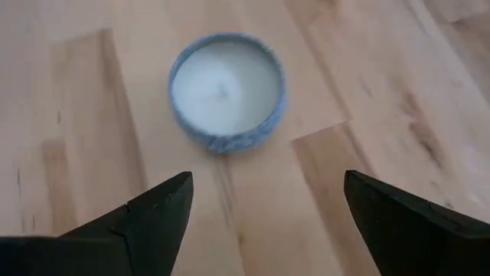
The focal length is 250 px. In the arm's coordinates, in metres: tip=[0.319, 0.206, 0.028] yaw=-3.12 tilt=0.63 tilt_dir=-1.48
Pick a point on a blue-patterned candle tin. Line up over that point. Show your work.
Blue-patterned candle tin: pixel (227, 91)
Going straight down, the gripper lands at: (270, 187)
Gap right in the image ≈ -0.022 m
Gap up in the image ≈ 0.046 m
Image right, in the arm's axes = (cos(yaw), sin(yaw)) = (cos(-3.12), sin(-3.12)) = (-1.000, -0.022)
Image up, in the arm's axes = (-sin(yaw), cos(yaw)) = (0.022, -1.000)
Move = gap right × image right + gap up × image up = -0.022 × (-1.000, -0.022) + 0.046 × (0.022, -1.000) = (0.023, -0.046) m
Target = tip + move = (0.319, 0.206) + (0.023, -0.046) = (0.342, 0.160) m
Length of the move = √(0.023² + (-0.046)²) = 0.051 m
Already lined up (within 0.02 m)? 0.051 ≥ 0.02, so no
